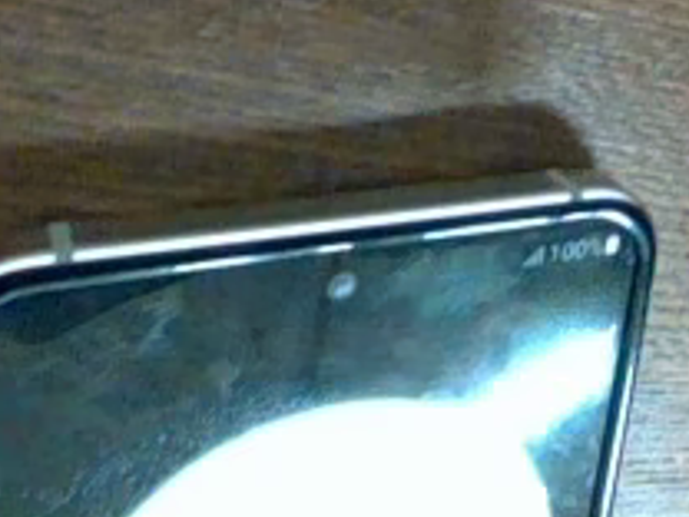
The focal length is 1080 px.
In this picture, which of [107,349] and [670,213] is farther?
[670,213]

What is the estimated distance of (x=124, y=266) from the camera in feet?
0.307

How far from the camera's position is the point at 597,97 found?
11.3 centimetres

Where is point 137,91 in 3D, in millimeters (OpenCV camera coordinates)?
(-18, -15, 94)

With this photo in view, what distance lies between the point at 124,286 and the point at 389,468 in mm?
36

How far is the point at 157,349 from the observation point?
9.8cm

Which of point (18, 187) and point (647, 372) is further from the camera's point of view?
point (647, 372)

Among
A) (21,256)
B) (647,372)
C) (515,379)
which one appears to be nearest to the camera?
(21,256)

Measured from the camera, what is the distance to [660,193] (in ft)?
0.402

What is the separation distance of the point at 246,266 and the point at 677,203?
0.055m

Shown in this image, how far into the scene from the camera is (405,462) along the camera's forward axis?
0.377ft

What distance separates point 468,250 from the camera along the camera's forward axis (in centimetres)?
10.5

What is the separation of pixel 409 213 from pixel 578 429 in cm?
3.7

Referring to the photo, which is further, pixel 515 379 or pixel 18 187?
pixel 515 379

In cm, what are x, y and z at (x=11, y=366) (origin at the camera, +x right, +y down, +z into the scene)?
(-2.8, 0.9, 9.4)

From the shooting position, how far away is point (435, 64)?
10.3 centimetres

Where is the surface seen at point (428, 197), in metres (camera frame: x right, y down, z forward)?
(0.008, -0.006, 0.105)

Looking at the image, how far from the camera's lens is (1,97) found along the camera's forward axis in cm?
9.1

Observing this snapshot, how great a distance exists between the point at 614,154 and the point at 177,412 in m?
0.054

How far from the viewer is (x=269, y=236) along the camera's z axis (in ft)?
0.321

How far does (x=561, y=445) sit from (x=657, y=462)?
0.028 metres

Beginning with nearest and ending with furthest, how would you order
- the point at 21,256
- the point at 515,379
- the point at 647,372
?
the point at 21,256 < the point at 515,379 < the point at 647,372
